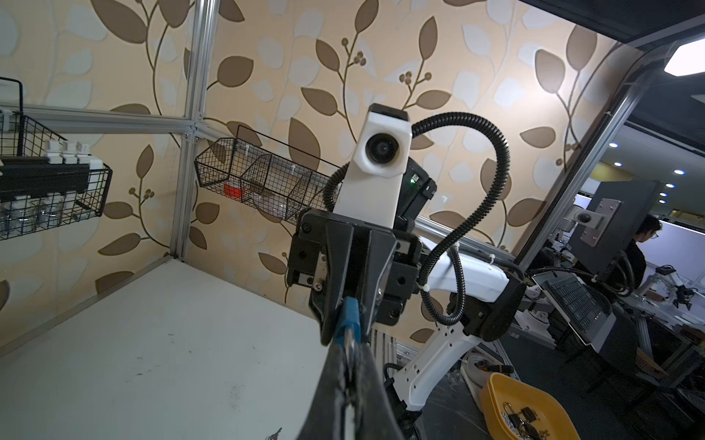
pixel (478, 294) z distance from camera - 40 centimeters
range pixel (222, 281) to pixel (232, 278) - 9 centimeters
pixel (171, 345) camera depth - 58 centimeters
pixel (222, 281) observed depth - 80 centimeters
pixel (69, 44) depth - 42 centimeters
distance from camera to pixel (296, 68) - 66 centimeters
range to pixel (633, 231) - 49 centimeters
